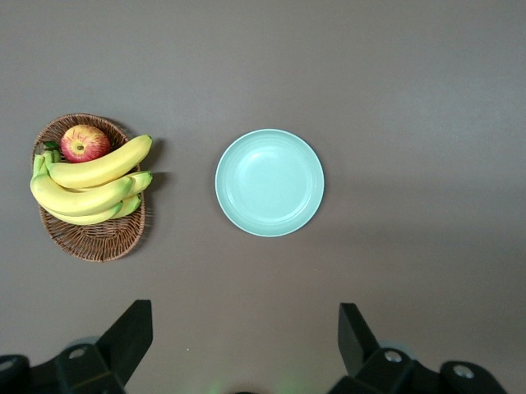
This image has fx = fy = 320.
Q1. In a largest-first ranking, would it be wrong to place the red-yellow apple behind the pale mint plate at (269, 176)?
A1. no

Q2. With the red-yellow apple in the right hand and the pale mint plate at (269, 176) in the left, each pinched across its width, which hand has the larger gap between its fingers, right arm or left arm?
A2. left arm

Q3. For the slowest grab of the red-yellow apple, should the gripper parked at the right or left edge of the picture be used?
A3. right

